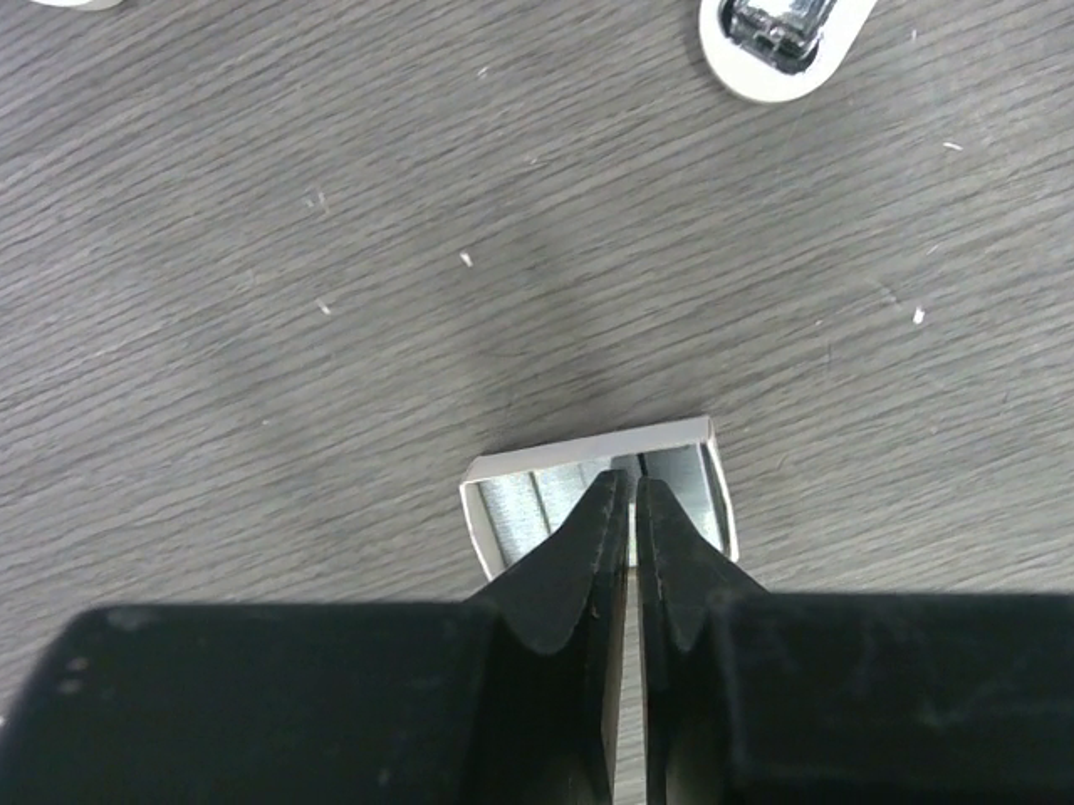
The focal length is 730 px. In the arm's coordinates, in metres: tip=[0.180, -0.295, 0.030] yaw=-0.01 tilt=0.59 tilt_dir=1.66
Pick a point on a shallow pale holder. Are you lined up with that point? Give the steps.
Shallow pale holder: at (524, 485)
Going straight down, the gripper lands at: (630, 464)
Error right in the image: about -0.024 m
Error up in the image: about -0.003 m
Image right, in the arm's axes = (cos(yaw), sin(yaw)) = (cos(-0.01), sin(-0.01)) = (1.000, -0.010)
Image up, in the arm's axes = (-sin(yaw), cos(yaw)) = (0.010, 1.000)
Move = error right * image right + error up * image up = -0.024 * (1.000, -0.010) + (-0.003) * (0.010, 1.000) = (-0.024, -0.003) m
Target = tip + move = (0.180, -0.295) + (-0.024, -0.003) = (0.156, -0.298) m
Length of the move = sqrt((-0.024)^2 + (-0.003)^2) = 0.024 m
Lined up (within 0.02 m)? 0.024 >= 0.02, so no
